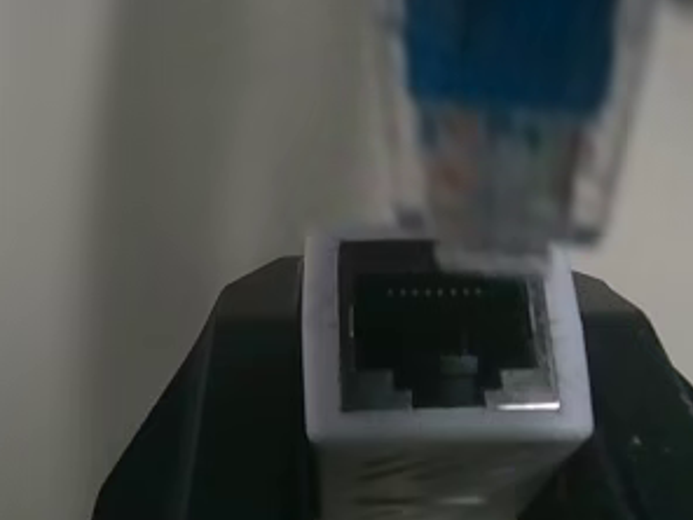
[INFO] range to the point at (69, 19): 119 mm
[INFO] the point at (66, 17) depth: 119 mm
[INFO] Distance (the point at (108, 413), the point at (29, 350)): 12 mm
